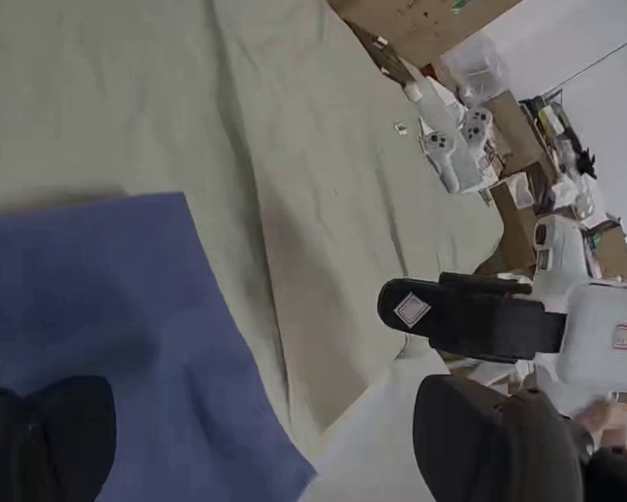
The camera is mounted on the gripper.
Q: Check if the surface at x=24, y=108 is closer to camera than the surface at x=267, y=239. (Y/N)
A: Y
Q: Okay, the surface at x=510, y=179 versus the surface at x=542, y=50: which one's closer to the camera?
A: the surface at x=510, y=179
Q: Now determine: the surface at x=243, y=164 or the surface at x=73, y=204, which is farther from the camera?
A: the surface at x=243, y=164
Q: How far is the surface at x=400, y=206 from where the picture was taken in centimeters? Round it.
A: 48 cm
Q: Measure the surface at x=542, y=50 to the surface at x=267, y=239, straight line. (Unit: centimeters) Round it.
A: 261 cm
